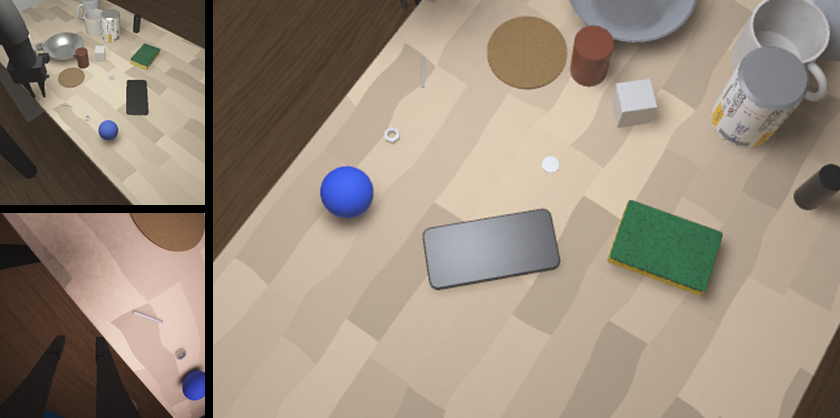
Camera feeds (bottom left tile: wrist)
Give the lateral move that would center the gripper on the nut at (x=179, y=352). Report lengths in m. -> right by 0.135
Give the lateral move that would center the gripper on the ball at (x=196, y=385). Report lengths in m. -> right by 0.180
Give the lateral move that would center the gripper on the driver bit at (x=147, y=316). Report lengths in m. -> right by 0.071
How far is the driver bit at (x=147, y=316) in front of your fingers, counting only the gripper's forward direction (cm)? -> 4.7
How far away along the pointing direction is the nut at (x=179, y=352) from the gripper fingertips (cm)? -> 4.2
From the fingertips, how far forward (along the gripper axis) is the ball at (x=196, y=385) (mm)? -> 9
